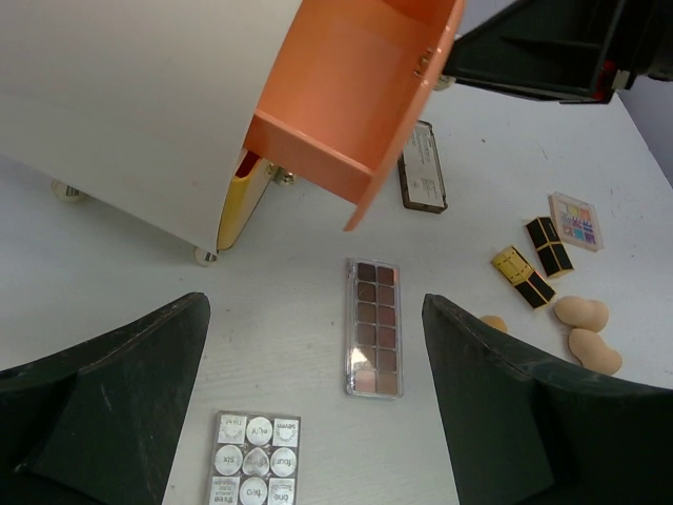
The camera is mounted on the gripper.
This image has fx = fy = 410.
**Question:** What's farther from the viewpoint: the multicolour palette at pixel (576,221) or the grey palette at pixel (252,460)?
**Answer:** the multicolour palette

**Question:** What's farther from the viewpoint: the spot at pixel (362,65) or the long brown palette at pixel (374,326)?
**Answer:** the long brown palette at pixel (374,326)

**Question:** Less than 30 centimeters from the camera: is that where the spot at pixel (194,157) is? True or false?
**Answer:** true

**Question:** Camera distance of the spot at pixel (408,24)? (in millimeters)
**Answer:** 253 millimeters

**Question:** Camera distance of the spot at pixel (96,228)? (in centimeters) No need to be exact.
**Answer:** 34 centimeters

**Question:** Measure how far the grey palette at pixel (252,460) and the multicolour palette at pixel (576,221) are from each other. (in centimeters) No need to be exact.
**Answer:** 51 centimeters

